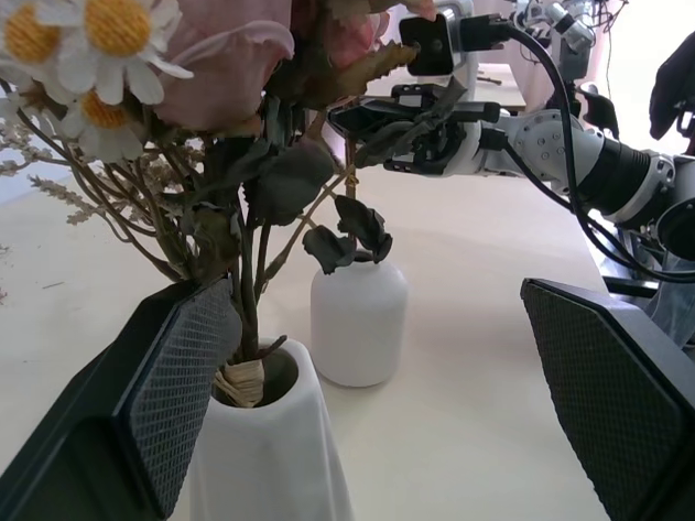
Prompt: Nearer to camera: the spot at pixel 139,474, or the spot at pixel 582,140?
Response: The spot at pixel 139,474.

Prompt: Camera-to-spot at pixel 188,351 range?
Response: Approximately 7.4cm.

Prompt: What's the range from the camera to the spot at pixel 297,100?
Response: Approximately 11.4cm.

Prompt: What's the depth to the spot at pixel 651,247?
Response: Approximately 37.1cm.

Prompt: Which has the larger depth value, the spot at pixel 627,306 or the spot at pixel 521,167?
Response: The spot at pixel 521,167.

